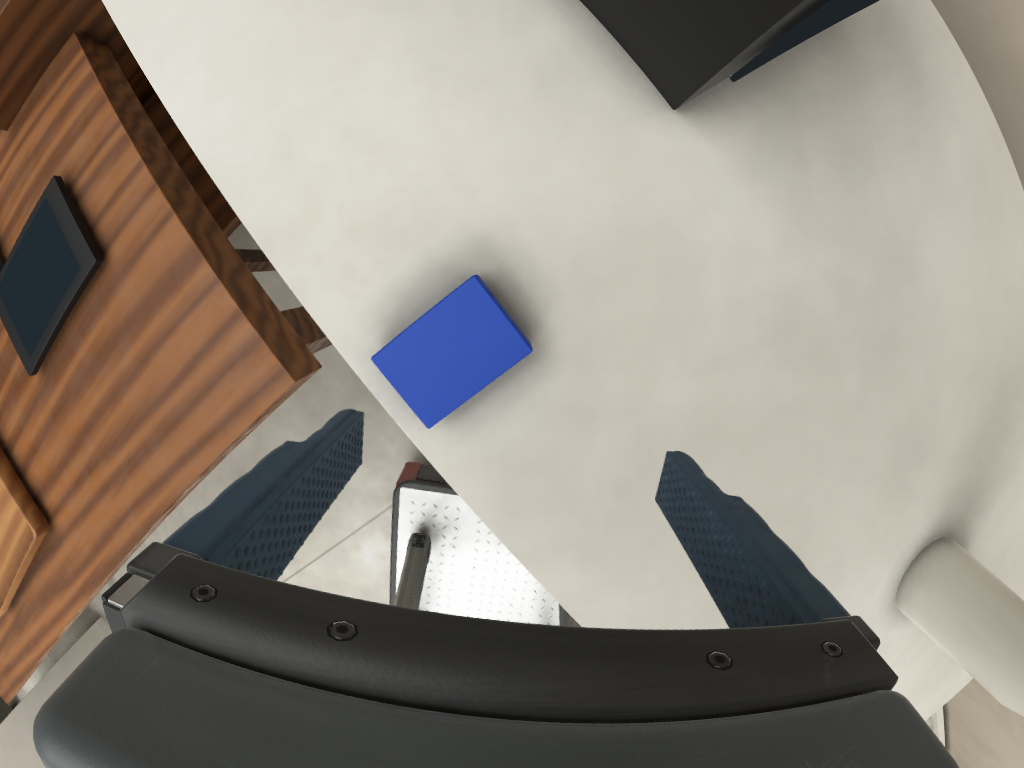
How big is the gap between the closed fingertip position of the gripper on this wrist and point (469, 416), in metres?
0.202

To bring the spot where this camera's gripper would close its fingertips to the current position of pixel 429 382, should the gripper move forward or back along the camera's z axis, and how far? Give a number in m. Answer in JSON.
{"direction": "forward", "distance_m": 0.156}

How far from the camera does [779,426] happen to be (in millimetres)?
410

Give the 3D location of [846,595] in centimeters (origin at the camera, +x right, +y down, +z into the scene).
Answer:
(40.1, 25.4, 46.2)

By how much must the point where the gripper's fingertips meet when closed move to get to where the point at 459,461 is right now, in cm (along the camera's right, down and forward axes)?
(-4.5, 3.4, 20.8)

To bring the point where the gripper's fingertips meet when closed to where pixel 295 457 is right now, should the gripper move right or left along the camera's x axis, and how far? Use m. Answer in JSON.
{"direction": "left", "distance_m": 0.068}

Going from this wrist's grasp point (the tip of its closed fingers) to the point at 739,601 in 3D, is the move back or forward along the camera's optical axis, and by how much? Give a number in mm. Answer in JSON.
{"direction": "back", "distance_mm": 84}

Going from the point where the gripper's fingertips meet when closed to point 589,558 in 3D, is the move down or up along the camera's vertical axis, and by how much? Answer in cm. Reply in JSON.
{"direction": "down", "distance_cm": 13.1}

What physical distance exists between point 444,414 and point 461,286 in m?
0.096

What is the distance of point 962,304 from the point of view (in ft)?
1.254

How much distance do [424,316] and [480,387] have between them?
0.217ft

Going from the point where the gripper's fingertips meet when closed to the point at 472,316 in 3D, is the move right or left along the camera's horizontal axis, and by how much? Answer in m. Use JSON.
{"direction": "left", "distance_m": 0.029}

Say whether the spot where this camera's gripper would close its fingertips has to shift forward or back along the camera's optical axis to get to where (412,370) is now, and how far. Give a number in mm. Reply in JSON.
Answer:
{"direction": "forward", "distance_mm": 154}

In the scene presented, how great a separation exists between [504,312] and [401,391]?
0.316 feet

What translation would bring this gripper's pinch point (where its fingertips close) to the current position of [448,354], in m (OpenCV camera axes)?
(-0.047, -0.053, 0.152)

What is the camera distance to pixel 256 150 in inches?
13.78

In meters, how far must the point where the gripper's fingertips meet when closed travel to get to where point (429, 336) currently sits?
0.173

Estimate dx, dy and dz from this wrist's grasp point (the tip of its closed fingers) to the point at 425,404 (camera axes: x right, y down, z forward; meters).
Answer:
(-0.065, -0.016, 0.160)

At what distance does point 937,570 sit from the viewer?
1.361ft

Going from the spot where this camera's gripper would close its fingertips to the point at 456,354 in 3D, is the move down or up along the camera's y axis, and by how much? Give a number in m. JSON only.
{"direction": "up", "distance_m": 0.053}
